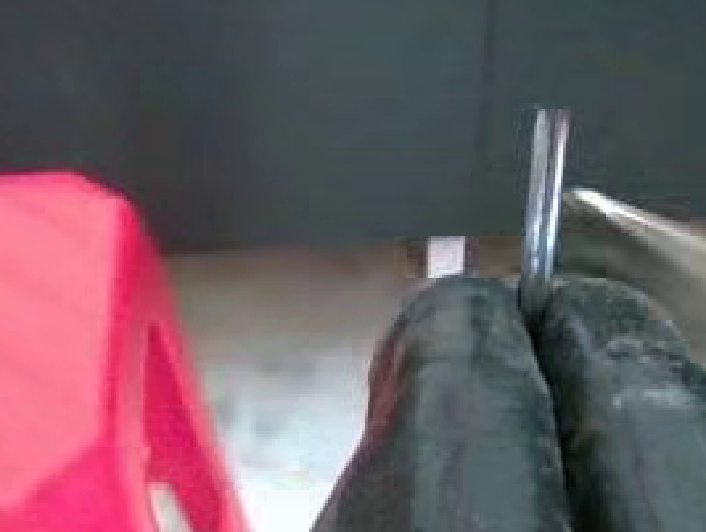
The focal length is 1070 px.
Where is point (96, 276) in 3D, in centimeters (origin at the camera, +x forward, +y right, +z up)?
(60.3, -14.1, -0.7)

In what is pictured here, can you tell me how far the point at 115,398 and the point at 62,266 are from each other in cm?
11.0

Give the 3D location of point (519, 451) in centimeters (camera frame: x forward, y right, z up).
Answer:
(6.3, 1.0, -1.1)

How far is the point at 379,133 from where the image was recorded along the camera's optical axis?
2.947ft

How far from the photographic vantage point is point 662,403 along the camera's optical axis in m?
0.067

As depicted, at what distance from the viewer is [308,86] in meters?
0.874

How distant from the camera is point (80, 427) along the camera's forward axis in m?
0.514

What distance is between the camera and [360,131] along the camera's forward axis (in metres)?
0.896

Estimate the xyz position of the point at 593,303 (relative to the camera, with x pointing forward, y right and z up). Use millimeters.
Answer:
(85, 19, -3)

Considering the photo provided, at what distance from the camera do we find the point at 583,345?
7.7 centimetres

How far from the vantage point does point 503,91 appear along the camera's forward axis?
0.882 m

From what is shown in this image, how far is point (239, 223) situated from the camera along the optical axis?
3.080ft

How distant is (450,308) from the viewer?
8.1cm
